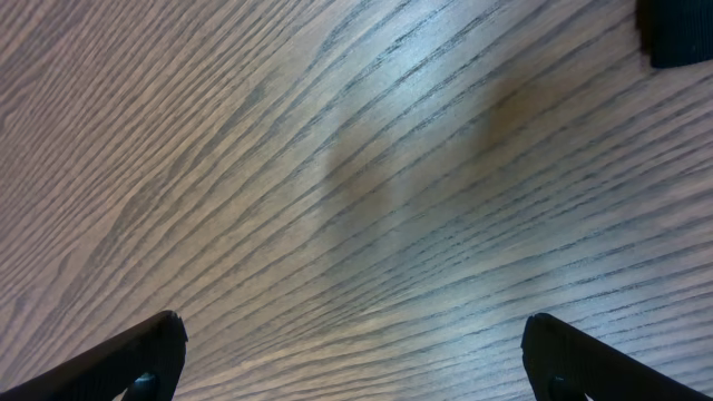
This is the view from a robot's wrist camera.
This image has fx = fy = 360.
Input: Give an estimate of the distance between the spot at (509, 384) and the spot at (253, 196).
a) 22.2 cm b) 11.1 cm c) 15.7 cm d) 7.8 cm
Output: c
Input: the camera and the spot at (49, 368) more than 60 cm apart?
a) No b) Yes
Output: a
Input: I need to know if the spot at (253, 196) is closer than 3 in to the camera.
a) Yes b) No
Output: b
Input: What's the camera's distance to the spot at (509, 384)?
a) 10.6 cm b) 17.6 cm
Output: b
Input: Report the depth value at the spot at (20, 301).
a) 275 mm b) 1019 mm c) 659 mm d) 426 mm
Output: a
